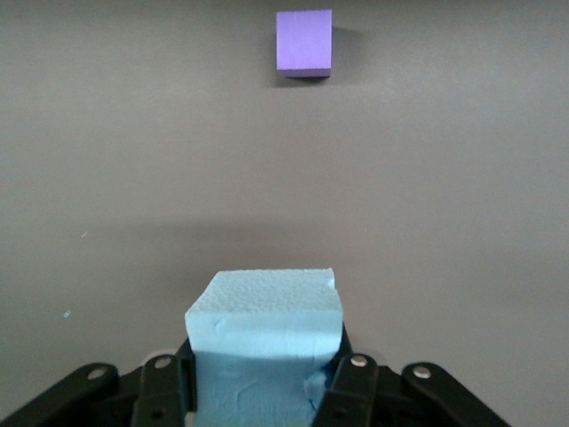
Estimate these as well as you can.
Q: Find the depth of pixel 141,149. In cm, please.
A: 49.0 cm or so.
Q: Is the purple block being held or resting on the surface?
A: The purple block is resting on the grey surface.
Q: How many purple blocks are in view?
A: There is one purple block.
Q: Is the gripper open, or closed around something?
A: The gripper is closed around a light blue foam block.
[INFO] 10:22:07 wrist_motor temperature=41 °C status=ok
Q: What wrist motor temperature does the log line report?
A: The log line reports a wrist motor temperature of 41 °C.
